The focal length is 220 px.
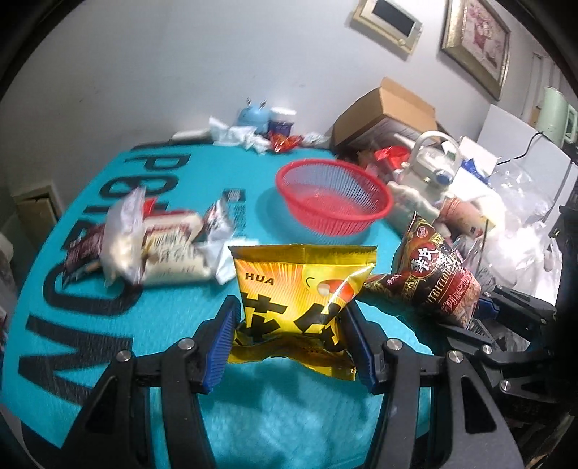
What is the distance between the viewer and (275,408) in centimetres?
14.9

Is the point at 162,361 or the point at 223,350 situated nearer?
the point at 162,361

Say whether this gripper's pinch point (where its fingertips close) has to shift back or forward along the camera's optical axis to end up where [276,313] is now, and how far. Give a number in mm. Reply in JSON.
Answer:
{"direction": "back", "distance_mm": 39}

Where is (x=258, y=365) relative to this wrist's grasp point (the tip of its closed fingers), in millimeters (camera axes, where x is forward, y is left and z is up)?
(46, 26, -74)

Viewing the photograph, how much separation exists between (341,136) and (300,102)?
0.16 meters

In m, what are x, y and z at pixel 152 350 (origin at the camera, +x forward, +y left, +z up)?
(0.161, 0.126, -0.099)

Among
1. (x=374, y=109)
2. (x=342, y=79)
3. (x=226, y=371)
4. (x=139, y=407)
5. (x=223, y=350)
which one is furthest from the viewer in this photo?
(x=342, y=79)

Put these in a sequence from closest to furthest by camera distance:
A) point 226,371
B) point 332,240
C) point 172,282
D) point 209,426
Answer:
point 209,426, point 226,371, point 172,282, point 332,240

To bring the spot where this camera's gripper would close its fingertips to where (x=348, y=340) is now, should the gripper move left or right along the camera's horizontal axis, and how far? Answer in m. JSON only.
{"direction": "right", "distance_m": 0.028}

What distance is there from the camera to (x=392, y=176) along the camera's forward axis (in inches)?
17.10

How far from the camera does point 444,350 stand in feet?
0.30

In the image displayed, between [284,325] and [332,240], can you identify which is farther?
[332,240]

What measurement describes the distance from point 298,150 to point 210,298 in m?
0.47

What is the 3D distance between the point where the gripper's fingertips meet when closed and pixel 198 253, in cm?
12.6

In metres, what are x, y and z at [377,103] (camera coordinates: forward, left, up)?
(0.420, -0.213, 0.336)

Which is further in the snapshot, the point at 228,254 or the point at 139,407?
the point at 228,254

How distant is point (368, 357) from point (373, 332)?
0.01 m

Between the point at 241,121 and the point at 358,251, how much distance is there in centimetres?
54.1

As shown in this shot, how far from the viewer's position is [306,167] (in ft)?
1.24

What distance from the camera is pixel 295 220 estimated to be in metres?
0.34

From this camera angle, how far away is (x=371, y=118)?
44.7 centimetres

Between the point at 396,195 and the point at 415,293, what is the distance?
27.0 centimetres

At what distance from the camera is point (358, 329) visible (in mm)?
88

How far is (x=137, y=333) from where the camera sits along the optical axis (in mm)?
168

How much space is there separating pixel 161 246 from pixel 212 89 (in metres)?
0.52

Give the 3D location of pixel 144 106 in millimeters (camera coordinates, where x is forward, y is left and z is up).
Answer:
(443, 408, 392)

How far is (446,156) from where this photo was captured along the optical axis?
294 mm
